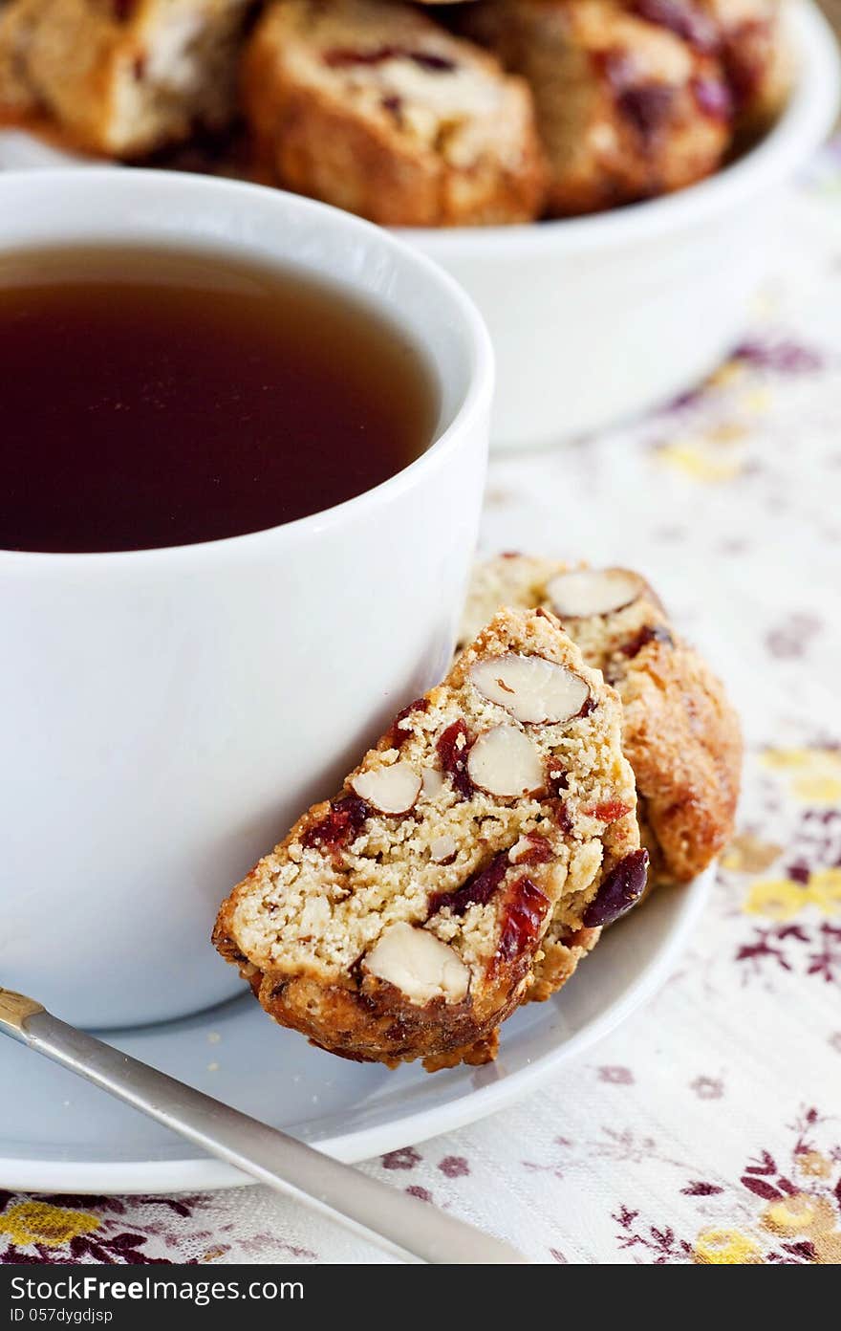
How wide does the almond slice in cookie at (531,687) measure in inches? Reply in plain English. 0.4 inches wide.
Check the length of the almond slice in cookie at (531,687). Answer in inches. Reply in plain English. I make the almond slice in cookie at (531,687) about 0.7 inches.
